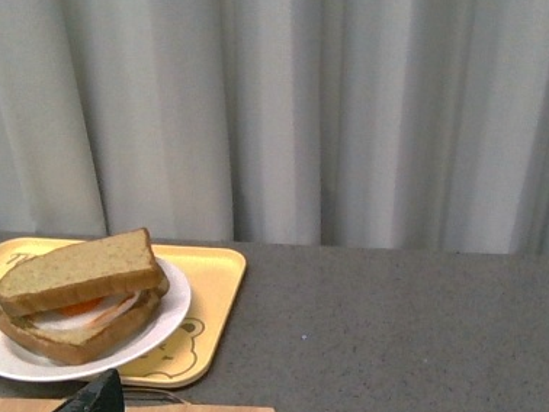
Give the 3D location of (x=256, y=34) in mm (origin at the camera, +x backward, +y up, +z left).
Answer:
(-645, 185, 19)

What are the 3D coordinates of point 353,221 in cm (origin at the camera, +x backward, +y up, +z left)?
(-74.6, -2.1, -10.3)

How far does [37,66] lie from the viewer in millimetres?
653

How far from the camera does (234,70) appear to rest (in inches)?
26.85

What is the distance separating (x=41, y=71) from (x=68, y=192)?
15.3cm

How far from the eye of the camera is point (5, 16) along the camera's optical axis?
0.624 m

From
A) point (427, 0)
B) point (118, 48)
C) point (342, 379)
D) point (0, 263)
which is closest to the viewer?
point (342, 379)

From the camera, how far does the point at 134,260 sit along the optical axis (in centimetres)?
52.9

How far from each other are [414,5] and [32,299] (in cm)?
46.7

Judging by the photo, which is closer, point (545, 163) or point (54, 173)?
point (545, 163)

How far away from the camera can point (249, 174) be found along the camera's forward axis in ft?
2.407

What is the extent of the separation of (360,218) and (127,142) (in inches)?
11.91

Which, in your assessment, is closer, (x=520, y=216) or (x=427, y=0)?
(x=427, y=0)

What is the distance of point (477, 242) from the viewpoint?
2.377 feet

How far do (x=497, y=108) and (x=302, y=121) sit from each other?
0.220m

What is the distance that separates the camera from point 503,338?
54.6cm

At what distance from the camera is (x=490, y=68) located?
642 millimetres

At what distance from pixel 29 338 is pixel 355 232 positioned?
0.412 m

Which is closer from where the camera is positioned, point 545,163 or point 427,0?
point 427,0

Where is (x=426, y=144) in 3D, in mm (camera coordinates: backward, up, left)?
(-688, 73, -181)

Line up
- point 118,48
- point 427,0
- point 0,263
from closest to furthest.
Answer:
point 427,0 < point 118,48 < point 0,263

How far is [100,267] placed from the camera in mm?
526

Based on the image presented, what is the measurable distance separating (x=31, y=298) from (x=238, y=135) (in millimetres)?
316
